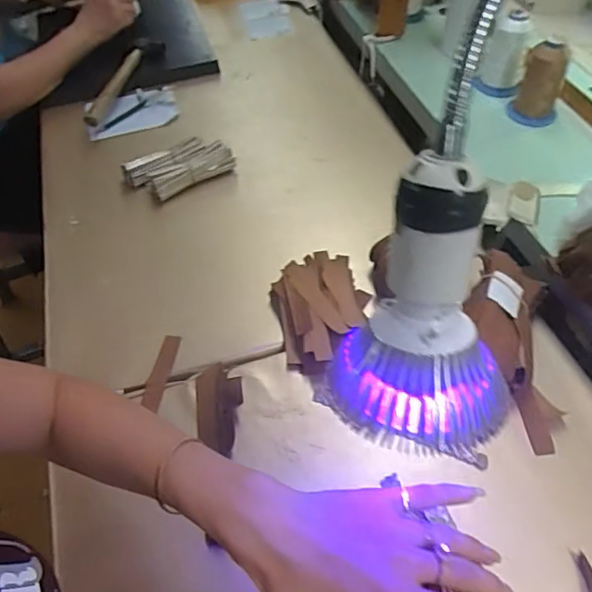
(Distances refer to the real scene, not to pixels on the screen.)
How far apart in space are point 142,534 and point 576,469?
1.285 ft

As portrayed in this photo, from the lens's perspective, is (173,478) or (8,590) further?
(173,478)

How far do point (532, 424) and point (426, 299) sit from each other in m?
0.344

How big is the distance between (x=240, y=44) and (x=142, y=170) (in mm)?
401

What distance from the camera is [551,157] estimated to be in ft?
2.595

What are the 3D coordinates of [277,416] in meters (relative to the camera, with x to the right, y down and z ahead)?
(-0.018, 0.120, 0.538)

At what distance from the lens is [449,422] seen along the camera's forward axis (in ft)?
0.835

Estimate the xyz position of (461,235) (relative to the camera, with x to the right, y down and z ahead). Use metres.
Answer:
(0.068, -0.025, 0.222)

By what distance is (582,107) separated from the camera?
753mm

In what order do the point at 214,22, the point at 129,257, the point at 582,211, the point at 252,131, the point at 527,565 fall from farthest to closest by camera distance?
the point at 214,22 > the point at 252,131 > the point at 129,257 > the point at 582,211 > the point at 527,565

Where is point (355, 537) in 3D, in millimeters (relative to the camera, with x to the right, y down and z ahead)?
(33, 136, 306)

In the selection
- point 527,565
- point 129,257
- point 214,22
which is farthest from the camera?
point 214,22

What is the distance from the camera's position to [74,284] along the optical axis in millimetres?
672

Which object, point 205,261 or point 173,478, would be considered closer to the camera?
point 173,478

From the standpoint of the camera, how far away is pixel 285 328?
0.594 m

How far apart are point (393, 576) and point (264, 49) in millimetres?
904

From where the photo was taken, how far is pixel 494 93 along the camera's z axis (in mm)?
785

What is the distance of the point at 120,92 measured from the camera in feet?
2.949

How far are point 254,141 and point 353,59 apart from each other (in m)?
0.313

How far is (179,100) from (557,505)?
0.748 meters

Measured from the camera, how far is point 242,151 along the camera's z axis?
80.5cm

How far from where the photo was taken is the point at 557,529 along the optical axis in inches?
18.44
